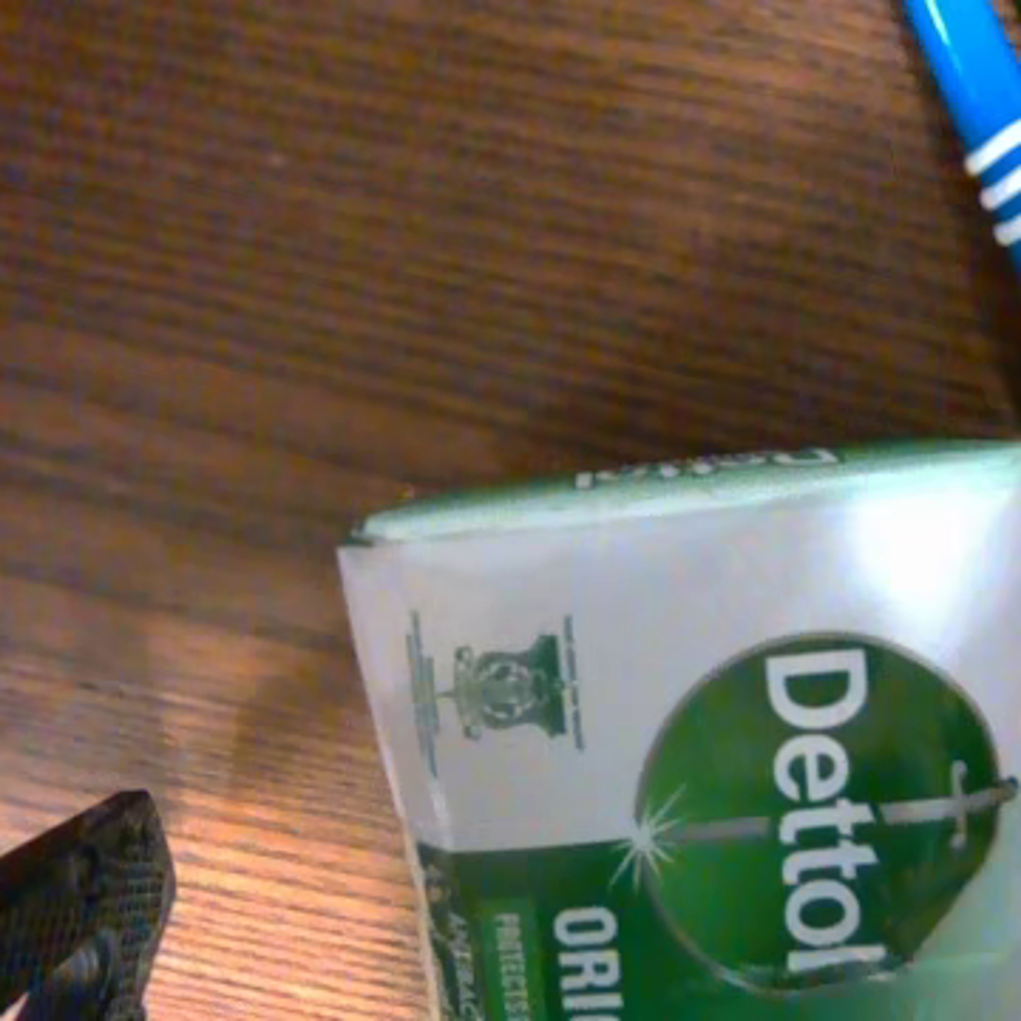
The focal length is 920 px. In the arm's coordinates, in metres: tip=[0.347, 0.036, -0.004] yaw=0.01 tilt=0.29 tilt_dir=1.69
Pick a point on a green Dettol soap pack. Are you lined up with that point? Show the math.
Green Dettol soap pack: pixel (710, 665)
Spot straight below the gripper: (608, 845)
Error right in the image ≈ 0.008 m
Error up in the image ≈ 0.026 m
Image right, in the arm's axes = (cos(yaw), sin(yaw)) = (cos(0.01), sin(0.01)) = (1.000, 0.010)
Image up, in the arm's axes = (-sin(yaw), cos(yaw)) = (-0.010, 1.000)
Move = error right · image right + error up · image up = 0.008 · (1.000, 0.010) + 0.026 · (-0.010, 1.000) = (0.008, 0.026) m
Target = tip + move = (0.347, 0.036) + (0.008, 0.026) = (0.355, 0.062) m
Length of the move = √(0.008² + 0.026²) = 0.027 m
Lined up (within 0.02 m)? 0.027 ≥ 0.02, so no
